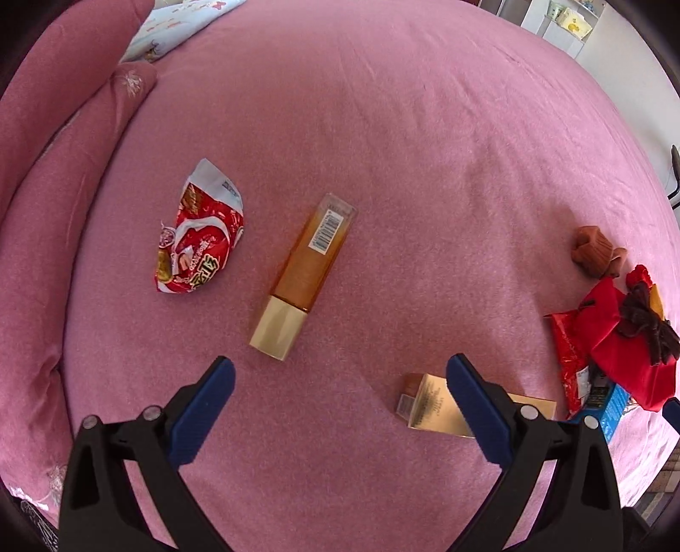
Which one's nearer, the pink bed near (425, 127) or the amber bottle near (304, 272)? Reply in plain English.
Comparing the pink bed near (425, 127) with the amber bottle near (304, 272), the nearer to the camera is the amber bottle.
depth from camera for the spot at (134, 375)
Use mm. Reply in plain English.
The spot at (134, 375) sits 168 mm from the camera.
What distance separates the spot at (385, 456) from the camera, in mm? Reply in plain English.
Looking through the camera, the spot at (385, 456) is about 166 mm away.
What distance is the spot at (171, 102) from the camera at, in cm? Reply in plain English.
Relative to the camera, the spot at (171, 102) sits at a depth of 24.1 cm.
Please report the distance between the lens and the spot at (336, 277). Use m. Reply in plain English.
The z-distance from the camera to the spot at (336, 277) is 0.197 m.
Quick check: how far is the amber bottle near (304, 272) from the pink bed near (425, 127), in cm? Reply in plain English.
The estimated distance from the pink bed near (425, 127) to the amber bottle near (304, 272) is 20.8 cm.
